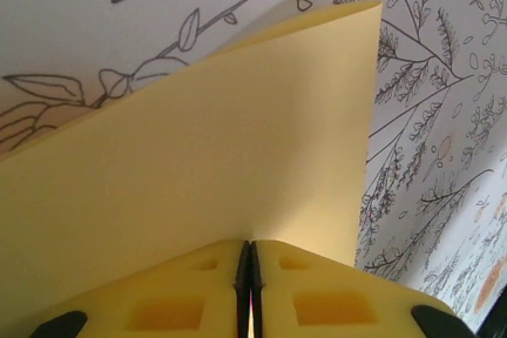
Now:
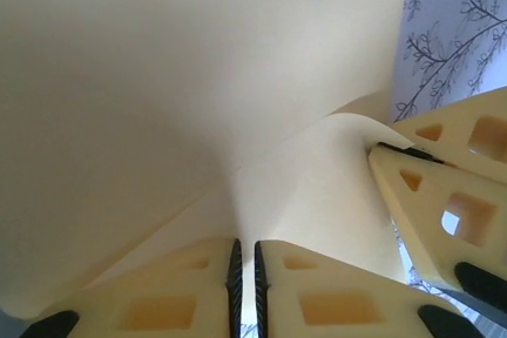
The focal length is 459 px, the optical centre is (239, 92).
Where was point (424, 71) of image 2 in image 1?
[381, 274]
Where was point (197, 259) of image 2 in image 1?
on the gripper
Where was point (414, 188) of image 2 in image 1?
out of view
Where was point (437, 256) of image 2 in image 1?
out of view
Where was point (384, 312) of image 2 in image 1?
on the gripper
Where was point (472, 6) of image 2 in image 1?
[427, 204]
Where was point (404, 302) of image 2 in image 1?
on the gripper
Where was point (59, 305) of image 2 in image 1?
on the gripper
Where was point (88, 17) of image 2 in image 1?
out of view
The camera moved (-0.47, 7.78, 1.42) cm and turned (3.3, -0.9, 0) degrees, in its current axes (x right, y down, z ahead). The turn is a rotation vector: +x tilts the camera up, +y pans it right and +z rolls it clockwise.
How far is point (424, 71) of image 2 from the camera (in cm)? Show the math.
Match in image 1: (381, 274)
Lens distortion: small
With the camera's turn undone = (381, 274) rotated by (-3.3, 0.9, 0) degrees = (393, 306)
Parallax in y = 306 - 71 = 235 px
Pixels from centre = 306 - 92 = 214 px
Depth = (focal length · move down - pixels from centre · move ahead) / parallax = (459 · 7.78 - 214 · 1.42) / 235 = (3571.02 - 303.88) / 235 = 3267.14 / 235 = 13.9 cm
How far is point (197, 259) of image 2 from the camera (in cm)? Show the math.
Match in image 1: it moves with the camera, so can't triangulate
Depth ≈ 8.0 cm
